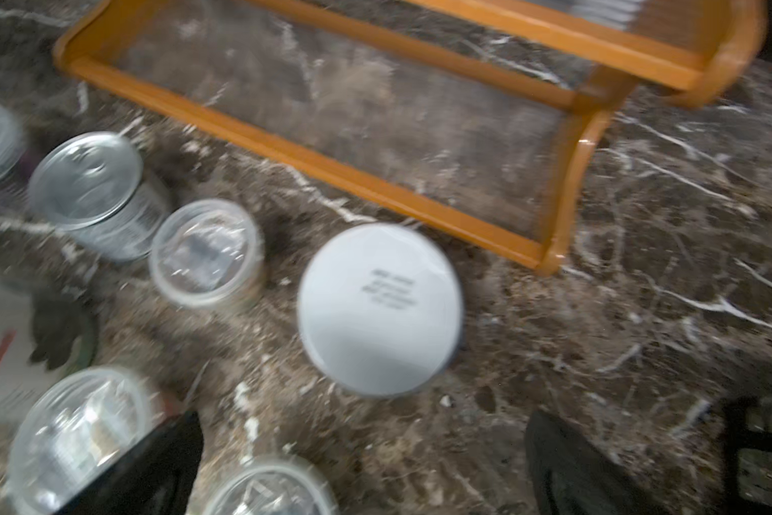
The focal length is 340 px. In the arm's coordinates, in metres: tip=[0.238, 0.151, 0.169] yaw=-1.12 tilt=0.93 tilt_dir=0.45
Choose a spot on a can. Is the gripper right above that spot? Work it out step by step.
Can: pixel (94, 193)
Where the gripper would land: (359, 422)
Offset right in the image ~ -0.188 m
Offset up in the image ~ 0.133 m
Image right, in the arm's axes = (cos(yaw), sin(yaw)) = (cos(-1.12), sin(-1.12)) = (0.436, -0.900)
Image up, in the arm's axes = (-sin(yaw), cos(yaw)) = (0.900, 0.436)
Move = offset right * image right + offset up * image up = -0.188 * (0.436, -0.900) + 0.133 * (0.900, 0.436) = (0.038, 0.227) m
Target = tip + move = (0.238, 0.151) + (0.038, 0.227) = (0.276, 0.378) m
Length of the move = sqrt(0.038**2 + 0.227**2) = 0.230 m
Lined up (within 0.02 m)? 0.230 >= 0.02, so no
